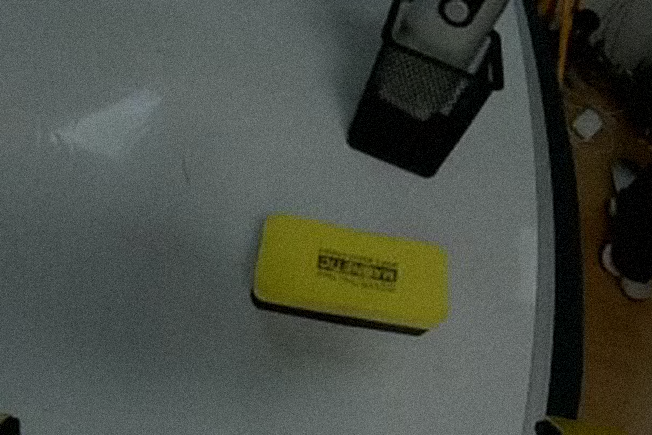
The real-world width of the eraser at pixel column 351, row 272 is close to 2.0 inches.
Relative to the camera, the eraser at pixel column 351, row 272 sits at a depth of 9.6 inches.
